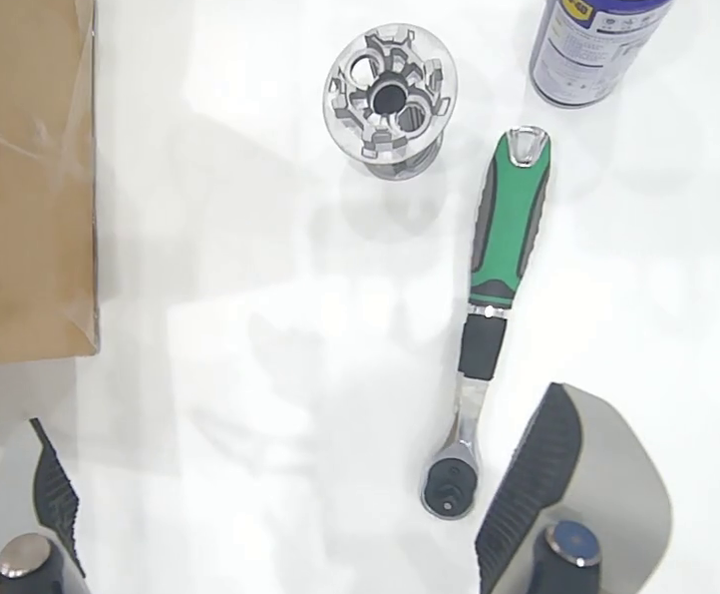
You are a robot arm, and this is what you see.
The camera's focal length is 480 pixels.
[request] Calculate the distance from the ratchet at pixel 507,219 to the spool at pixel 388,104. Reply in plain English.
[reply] 7.9 cm
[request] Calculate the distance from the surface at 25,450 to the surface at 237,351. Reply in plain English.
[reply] 21.2 cm
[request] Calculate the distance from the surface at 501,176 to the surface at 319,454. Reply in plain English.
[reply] 19.0 cm
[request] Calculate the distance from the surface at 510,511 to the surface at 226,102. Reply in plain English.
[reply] 28.9 cm
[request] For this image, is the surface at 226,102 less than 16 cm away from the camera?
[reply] No.
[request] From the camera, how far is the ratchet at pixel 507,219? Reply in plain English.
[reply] Estimated at 24.9 cm.
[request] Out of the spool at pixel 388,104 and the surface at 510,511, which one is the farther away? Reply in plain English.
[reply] It's the spool at pixel 388,104.
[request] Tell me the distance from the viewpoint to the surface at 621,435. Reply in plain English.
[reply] Close to 9.0 cm.
